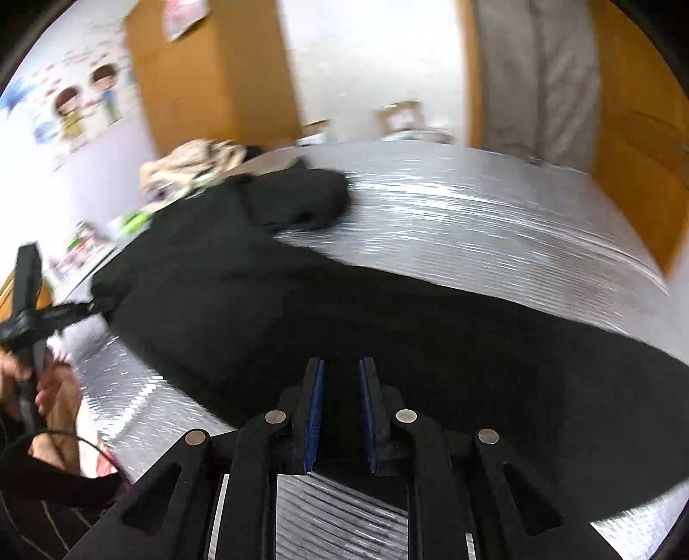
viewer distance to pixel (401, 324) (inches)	5.7
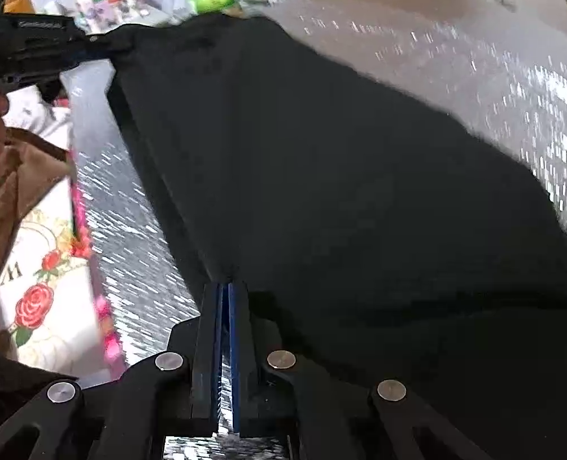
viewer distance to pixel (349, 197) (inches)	7.0
